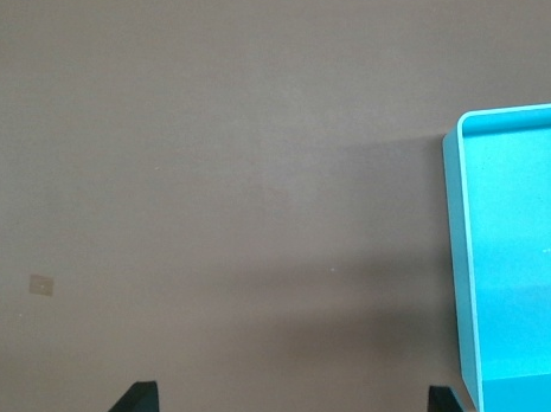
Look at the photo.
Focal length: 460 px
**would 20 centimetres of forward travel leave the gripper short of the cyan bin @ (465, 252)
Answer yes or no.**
Yes.

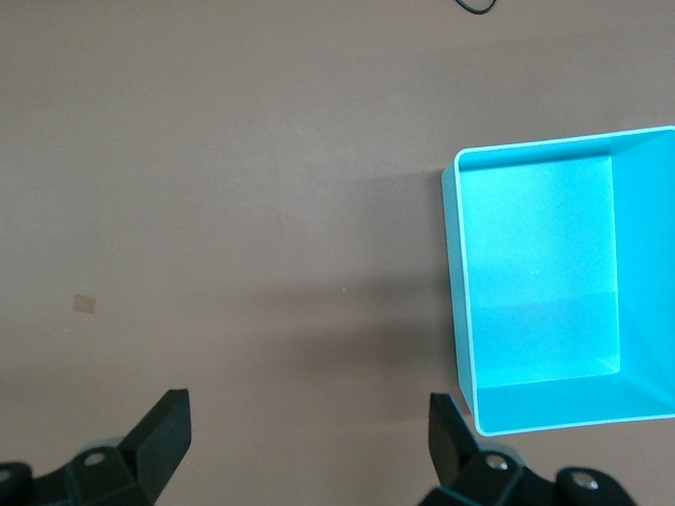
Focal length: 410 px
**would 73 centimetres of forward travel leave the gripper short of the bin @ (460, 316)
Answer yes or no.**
No.

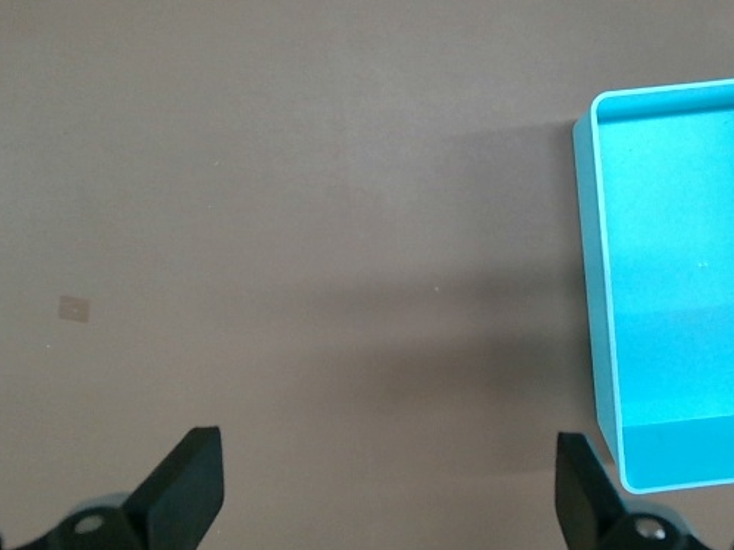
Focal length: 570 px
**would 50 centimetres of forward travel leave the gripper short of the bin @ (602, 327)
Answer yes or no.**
No.

